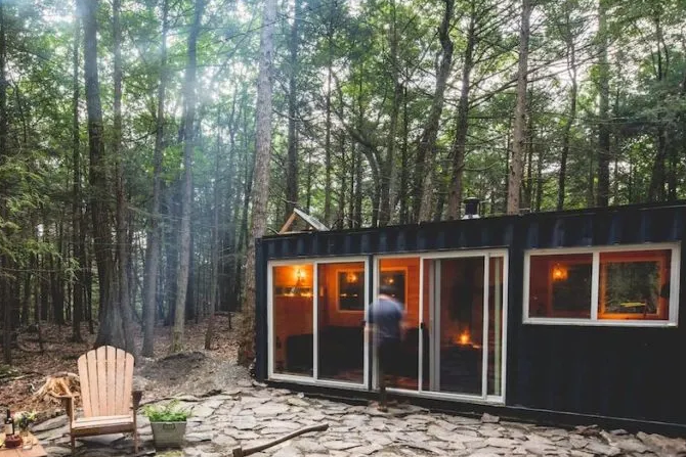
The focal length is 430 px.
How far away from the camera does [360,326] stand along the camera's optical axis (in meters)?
7.92

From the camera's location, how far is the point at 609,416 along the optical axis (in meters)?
5.19

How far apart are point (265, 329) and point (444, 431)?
3.18 meters

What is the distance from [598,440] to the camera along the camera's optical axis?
487cm

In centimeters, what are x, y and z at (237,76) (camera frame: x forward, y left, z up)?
(1664, 419, 584)

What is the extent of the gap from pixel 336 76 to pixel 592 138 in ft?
24.0

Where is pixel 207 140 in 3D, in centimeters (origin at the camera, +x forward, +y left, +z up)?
(1685, 549, 348)

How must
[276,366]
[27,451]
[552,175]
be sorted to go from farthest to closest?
[552,175]
[276,366]
[27,451]

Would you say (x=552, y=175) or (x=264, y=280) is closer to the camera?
(x=264, y=280)

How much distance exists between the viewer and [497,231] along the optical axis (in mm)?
5758

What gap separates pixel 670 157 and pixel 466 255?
12.7 metres

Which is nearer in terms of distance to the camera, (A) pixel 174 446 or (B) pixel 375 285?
(A) pixel 174 446

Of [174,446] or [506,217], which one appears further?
[506,217]

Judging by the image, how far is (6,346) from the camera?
27.6 ft

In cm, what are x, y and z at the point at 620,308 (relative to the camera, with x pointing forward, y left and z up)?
(544, -310, -94)

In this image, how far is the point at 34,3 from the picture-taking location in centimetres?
915

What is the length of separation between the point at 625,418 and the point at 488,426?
1380mm

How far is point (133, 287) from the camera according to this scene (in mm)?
15241

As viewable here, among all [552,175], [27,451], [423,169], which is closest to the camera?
[27,451]

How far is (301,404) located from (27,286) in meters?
12.7

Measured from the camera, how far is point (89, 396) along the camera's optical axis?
13.4 ft

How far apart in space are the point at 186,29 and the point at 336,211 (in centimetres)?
1172

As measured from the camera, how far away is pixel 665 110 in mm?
10711
